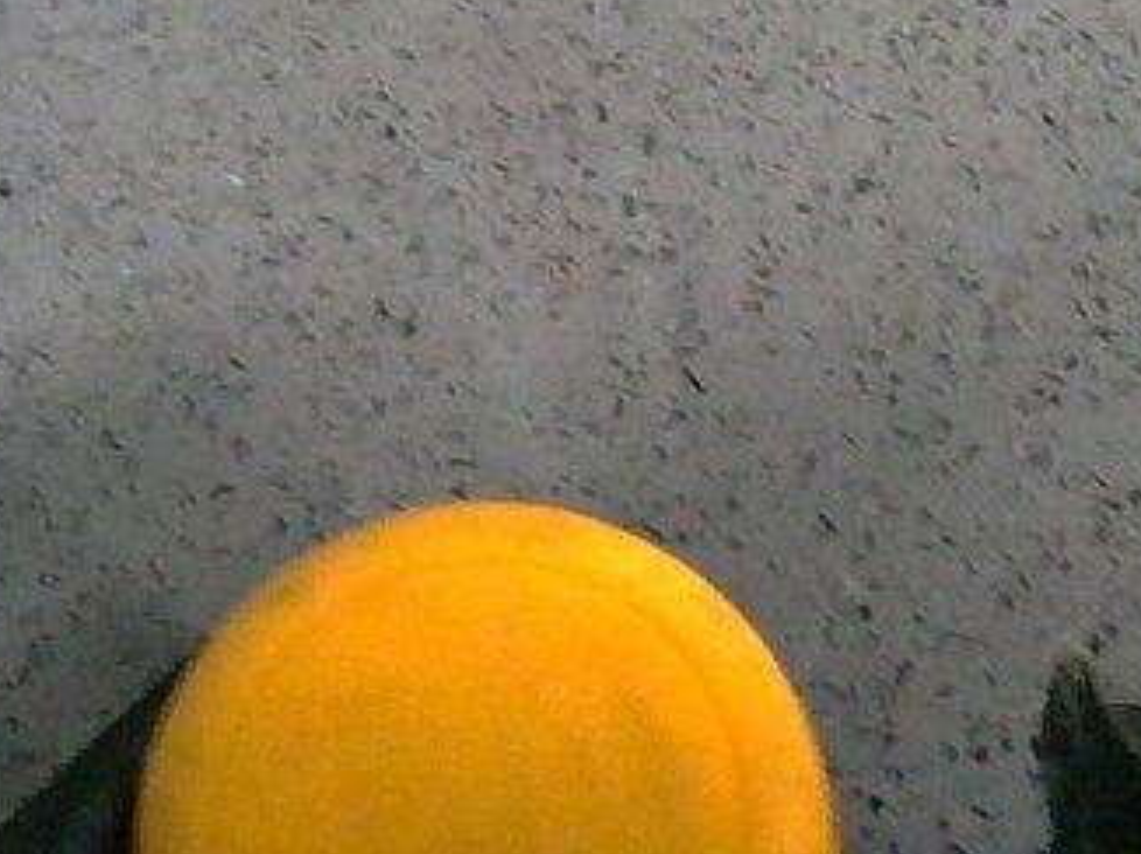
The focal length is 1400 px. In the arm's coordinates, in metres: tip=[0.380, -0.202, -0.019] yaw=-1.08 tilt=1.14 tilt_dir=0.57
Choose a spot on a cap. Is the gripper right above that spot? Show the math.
Cap: pixel (484, 848)
Spot straight below the gripper: (628, 692)
Offset right in the picture ≈ -0.006 m
Offset up in the picture ≈ -0.018 m
Picture right, in the arm's axes = (cos(yaw), sin(yaw)) = (cos(-1.08), sin(-1.08)) = (0.471, -0.882)
Picture up, in the arm's axes = (-sin(yaw), cos(yaw)) = (0.882, 0.471)
Move = offset right × picture right + offset up × picture up = -0.006 × (0.471, -0.882) + (-0.018) × (0.882, 0.471) = (-0.019, -0.003) m
Target = tip + move = (0.380, -0.202) + (-0.019, -0.003) = (0.361, -0.205) m
Distance to move = √((-0.019)² + (-0.003)²) = 0.019 m
Lined up (within 0.02 m)? 0.019 < 0.02, so yes
